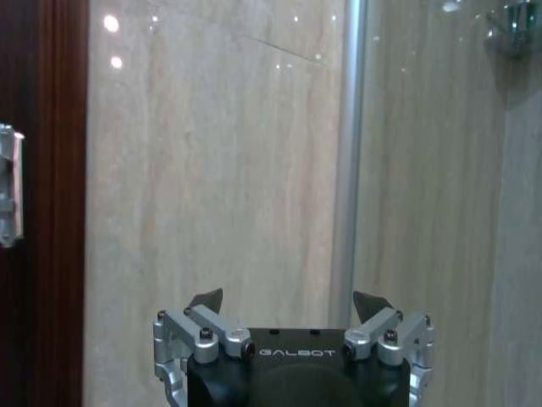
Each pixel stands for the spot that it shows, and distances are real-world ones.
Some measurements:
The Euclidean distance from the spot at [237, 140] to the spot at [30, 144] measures 32.9 cm.
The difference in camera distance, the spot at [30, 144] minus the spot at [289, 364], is 31.3 cm.
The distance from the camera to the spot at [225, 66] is 49.0 cm.
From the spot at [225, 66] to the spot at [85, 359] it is 42.1 cm.
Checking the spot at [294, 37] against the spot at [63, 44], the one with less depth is the spot at [63, 44].
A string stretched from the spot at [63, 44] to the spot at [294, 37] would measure 38.5 cm.
